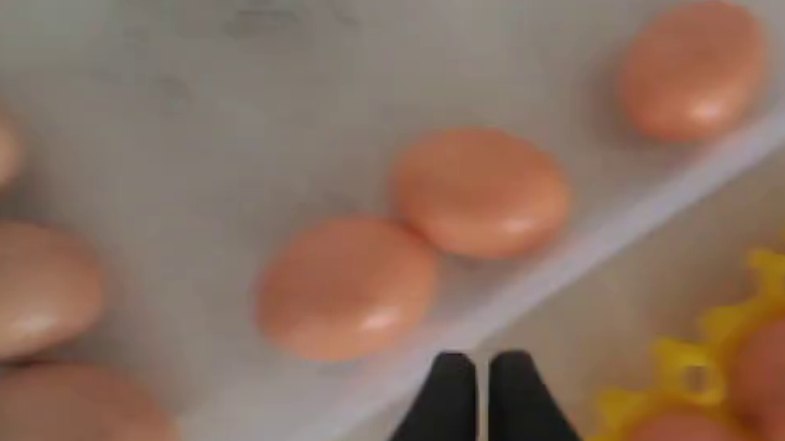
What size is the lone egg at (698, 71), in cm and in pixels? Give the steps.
Physical span ≈ 5.0 cm
Endpoints: (618, 71), (766, 71)
Apparent span = 766 - 618 = 148 px
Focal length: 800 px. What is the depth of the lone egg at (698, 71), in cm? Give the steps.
Depth = focal length · physical span / apparent span = 800 · 5.0 / 148 = 27.0 cm
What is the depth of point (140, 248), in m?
0.26
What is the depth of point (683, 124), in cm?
26.8
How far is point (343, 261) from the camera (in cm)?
24.4
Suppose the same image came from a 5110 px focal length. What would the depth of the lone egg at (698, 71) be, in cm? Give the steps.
Depth = focal length · physical span / apparent span = 5110 · 5.0 / 148 = 172.6 cm
